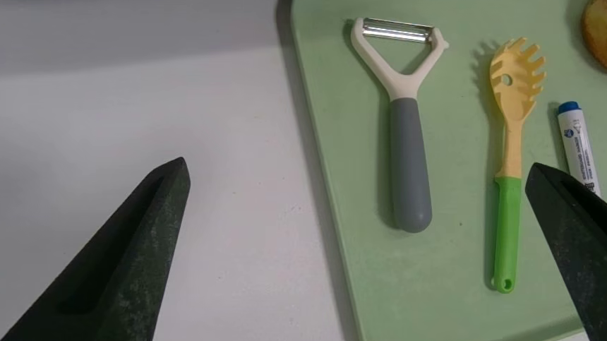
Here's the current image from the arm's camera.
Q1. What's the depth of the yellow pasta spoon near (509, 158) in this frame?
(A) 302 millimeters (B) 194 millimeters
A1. (A)

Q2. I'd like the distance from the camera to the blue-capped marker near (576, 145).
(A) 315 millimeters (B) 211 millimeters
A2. (A)

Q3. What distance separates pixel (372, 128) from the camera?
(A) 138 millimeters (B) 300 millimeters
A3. (B)

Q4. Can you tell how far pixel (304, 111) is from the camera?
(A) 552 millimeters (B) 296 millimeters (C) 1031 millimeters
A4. (B)

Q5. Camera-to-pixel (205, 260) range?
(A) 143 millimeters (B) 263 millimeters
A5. (B)

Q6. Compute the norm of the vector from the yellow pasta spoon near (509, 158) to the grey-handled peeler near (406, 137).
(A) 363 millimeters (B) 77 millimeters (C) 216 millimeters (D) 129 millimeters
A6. (B)

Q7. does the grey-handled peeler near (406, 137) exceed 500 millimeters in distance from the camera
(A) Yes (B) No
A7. (B)

